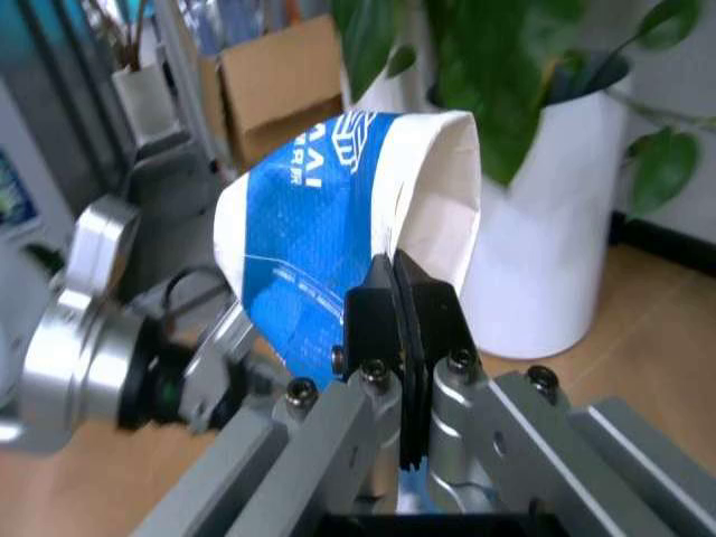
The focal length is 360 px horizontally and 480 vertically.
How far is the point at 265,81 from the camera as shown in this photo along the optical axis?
0.995 m

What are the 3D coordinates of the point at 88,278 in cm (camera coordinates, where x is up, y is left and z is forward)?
(-0.5, 17.8, 23.6)

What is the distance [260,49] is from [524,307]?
2.756ft

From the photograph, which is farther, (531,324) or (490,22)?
(531,324)

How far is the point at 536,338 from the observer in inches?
29.25

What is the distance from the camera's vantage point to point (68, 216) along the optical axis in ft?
3.185

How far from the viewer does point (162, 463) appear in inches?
32.05

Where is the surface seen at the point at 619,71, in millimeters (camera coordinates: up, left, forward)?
(249, -444, 595)

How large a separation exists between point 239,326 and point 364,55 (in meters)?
0.362

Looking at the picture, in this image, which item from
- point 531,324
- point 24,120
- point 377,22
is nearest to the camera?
point 377,22

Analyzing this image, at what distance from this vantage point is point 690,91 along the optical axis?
749mm

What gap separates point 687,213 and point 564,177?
0.482m

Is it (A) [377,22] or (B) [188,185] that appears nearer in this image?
(A) [377,22]

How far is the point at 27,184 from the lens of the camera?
2.978 ft

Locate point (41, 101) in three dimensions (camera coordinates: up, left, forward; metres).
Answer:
(0.372, 0.928, 1.049)

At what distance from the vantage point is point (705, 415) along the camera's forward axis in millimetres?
610

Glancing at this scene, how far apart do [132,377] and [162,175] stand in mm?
2582

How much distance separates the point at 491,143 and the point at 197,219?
1563 mm

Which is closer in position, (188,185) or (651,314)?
(651,314)

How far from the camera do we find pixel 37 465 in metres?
0.892

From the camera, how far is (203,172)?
2.291 metres

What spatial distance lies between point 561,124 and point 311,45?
2.364 feet

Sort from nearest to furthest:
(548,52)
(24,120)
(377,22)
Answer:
(548,52) → (377,22) → (24,120)
